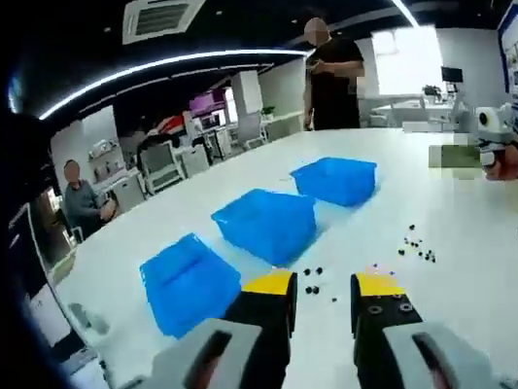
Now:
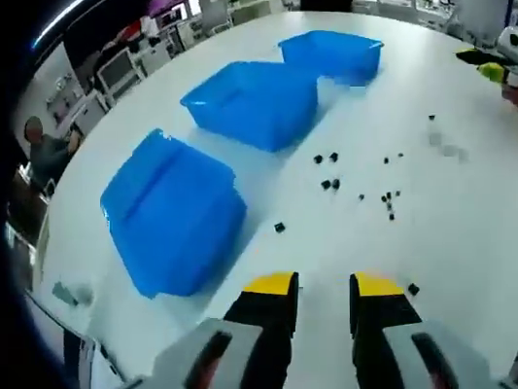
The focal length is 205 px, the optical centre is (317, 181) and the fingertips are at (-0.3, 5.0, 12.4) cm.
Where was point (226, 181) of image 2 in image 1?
[235, 281]
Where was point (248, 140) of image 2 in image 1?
[258, 253]
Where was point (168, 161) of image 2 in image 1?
[197, 259]
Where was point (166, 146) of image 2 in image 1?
[197, 248]
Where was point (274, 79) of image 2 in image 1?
[284, 205]
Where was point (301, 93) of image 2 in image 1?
[298, 219]
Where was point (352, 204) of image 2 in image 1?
[328, 304]
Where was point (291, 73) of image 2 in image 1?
[295, 201]
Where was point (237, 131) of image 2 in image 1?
[251, 245]
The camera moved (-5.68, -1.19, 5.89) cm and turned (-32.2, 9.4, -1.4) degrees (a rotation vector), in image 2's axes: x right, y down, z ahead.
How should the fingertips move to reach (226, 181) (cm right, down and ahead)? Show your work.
Match in image 1: (235, 281)
Lens distortion: too large to triangulate
Depth by eye ≈ 13.8 cm
Right of the camera ≈ -6.5 cm
Down from the camera ≈ 0.0 cm
Offset = (right, down, depth) - fingertips = (-6.5, 0.0, 13.8) - (-0.3, 5.0, 12.4) = (-6.2, -5.0, 1.4) cm
Between the fingers? no
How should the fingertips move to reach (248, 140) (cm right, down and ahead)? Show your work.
Match in image 1: (258, 253)
Lens distortion: small
With the camera's turn undone = (258, 253) rotated by (32.2, -9.4, 1.4) degrees = (221, 133)
Parallax in x = 221 - 248 = -27 px
Pixels from centre = 221 - 317 = -96 px
Depth = (focal length * move right - pixels from centre * move ahead) / parallax = (205 * (-5.68) - (-96) * 5.89) / (-27) = (-1164.4 - (-565.44)) / (-27) = -598.96 / (-27) = 22.2 cm
Right of the camera ≈ -7.9 cm
Down from the camera ≈ -4.6 cm
Offset = (right, down, depth) - fingertips = (-7.9, -4.6, 22.2) - (-0.3, 5.0, 12.4) = (-7.6, -9.6, 9.8) cm
Between the fingers? no
